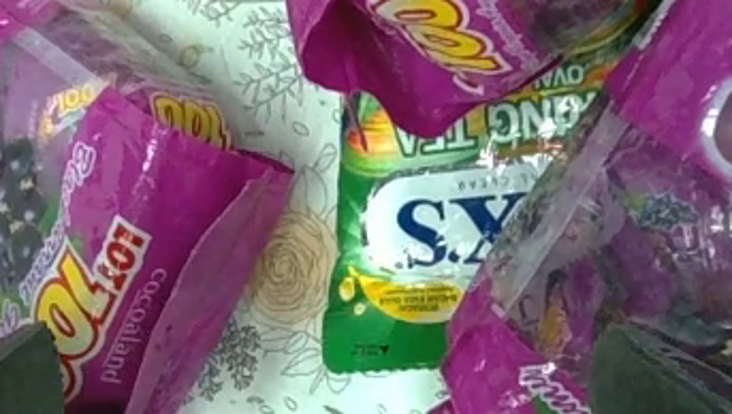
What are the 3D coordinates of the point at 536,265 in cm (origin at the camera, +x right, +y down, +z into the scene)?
(3.6, 1.3, 19.8)

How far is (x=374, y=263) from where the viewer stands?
27.4cm

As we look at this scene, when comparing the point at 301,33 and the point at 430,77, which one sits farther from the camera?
the point at 430,77

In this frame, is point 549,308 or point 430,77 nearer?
point 549,308

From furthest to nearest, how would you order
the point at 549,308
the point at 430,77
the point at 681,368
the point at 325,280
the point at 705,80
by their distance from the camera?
the point at 325,280
the point at 430,77
the point at 549,308
the point at 705,80
the point at 681,368

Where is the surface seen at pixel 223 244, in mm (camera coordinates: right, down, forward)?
(-44, 11, 280)

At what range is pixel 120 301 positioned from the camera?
0.888 ft

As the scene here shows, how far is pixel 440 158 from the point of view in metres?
0.259

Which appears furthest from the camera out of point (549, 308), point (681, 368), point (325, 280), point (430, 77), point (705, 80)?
point (325, 280)

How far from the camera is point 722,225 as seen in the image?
0.173 metres

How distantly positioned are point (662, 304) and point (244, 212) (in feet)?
0.461

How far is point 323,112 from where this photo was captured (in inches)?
12.32

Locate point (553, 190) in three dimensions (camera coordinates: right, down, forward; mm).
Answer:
(40, -3, 199)

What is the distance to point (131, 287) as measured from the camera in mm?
270

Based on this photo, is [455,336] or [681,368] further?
[455,336]

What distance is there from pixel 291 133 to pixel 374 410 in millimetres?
98

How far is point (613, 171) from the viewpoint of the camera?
7.33 inches

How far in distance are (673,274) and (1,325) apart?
0.697ft

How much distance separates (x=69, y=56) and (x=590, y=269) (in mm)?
184

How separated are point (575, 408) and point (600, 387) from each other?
0.154 ft

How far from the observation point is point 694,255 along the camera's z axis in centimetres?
17.6

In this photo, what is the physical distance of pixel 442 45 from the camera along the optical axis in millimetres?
199

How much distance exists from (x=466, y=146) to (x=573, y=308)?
76 mm
